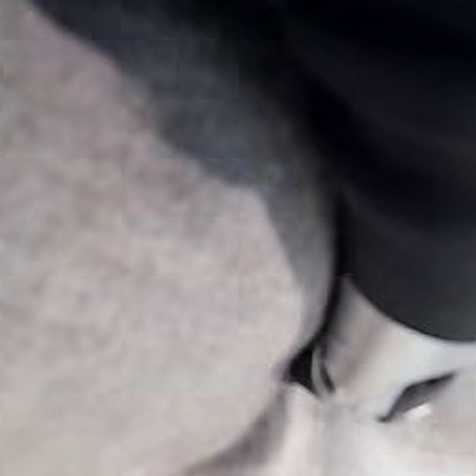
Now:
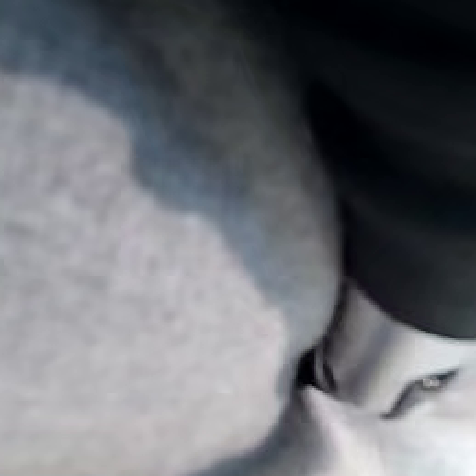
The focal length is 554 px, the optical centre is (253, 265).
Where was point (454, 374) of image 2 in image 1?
on the gripper
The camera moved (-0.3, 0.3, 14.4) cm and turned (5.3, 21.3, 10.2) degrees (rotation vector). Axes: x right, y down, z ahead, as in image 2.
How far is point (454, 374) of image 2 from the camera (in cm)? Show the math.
Same point in image 1: it moves with the camera, so can't triangulate
Depth ≈ 8.5 cm
